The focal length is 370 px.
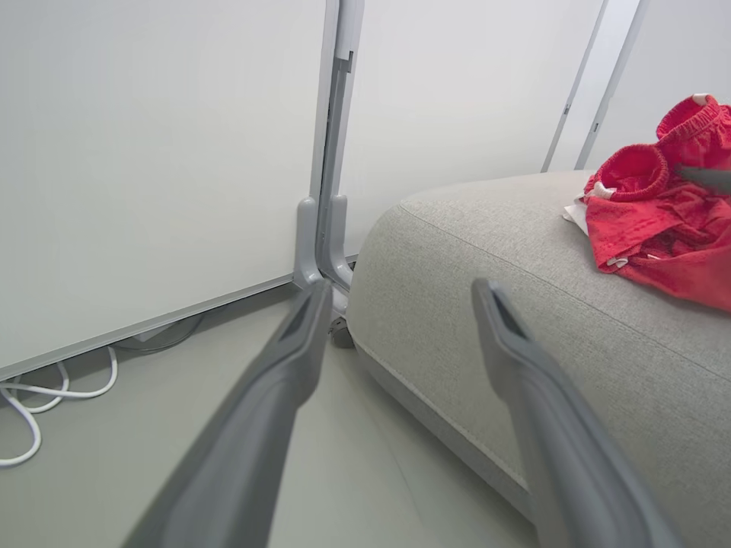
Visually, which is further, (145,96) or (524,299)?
(145,96)

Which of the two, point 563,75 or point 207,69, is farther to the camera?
point 563,75

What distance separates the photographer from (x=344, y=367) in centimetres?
69.1

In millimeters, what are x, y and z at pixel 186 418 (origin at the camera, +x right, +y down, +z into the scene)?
(-257, 209, 573)

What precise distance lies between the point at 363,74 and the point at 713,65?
3.616 feet

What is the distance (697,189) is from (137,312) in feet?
2.433

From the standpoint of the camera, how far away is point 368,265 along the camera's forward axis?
20.79 inches

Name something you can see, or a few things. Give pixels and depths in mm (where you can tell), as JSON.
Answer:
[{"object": "red clothing", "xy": [680, 236], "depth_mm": 322}, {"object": "seat", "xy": [611, 366], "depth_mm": 303}, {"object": "grey post", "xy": [332, 154], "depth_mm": 716}, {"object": "white cable", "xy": [1, 426]}]

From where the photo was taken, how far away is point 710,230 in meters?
0.298

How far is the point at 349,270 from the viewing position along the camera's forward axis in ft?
2.738

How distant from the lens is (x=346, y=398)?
2.072 ft

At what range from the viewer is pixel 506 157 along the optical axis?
3.885ft

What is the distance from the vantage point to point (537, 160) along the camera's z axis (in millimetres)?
1369

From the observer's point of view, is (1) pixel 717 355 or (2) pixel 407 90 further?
(2) pixel 407 90

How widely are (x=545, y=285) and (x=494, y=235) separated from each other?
8.8 cm

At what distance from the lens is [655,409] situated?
0.278 metres

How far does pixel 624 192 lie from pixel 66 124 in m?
0.621

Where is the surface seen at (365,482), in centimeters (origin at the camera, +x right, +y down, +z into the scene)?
(0.1, 28.4, 51.3)
